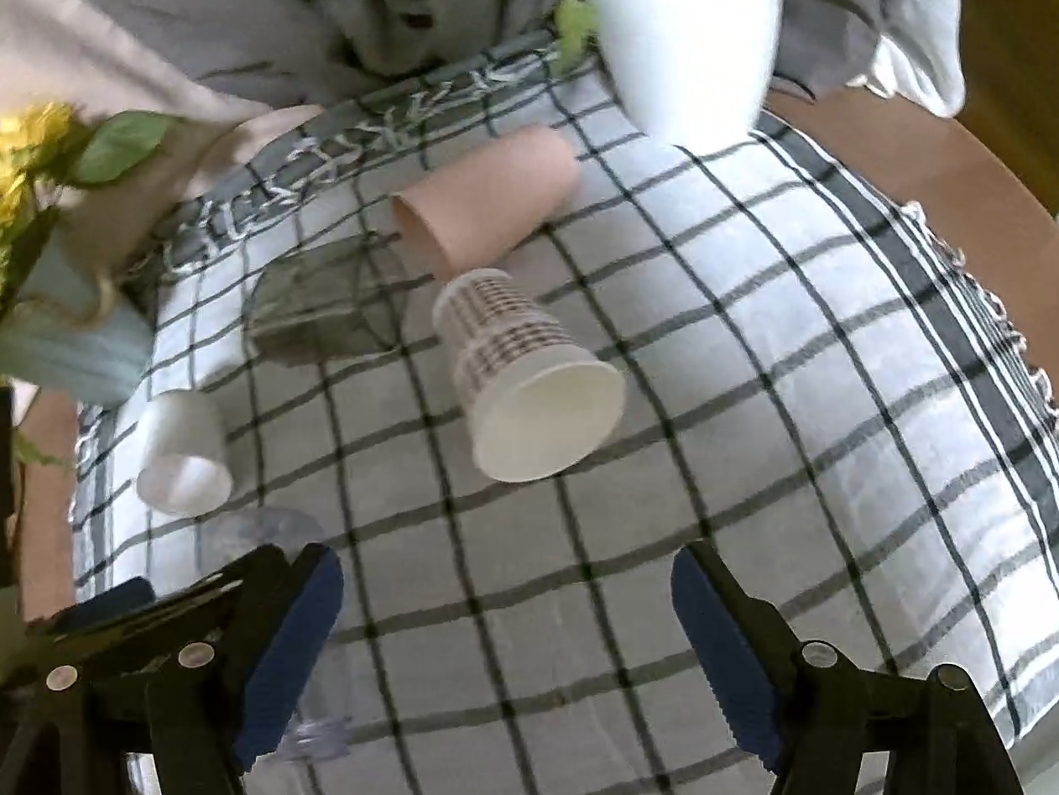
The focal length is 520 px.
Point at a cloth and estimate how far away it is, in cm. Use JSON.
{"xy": [836, 408], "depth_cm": 22.2}
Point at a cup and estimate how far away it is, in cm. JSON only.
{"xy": [538, 397], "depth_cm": 21.2}
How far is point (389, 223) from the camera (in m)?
0.367
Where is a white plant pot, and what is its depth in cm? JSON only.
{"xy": [687, 33], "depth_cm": 23.1}
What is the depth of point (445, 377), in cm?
29.4
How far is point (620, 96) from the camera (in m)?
0.335
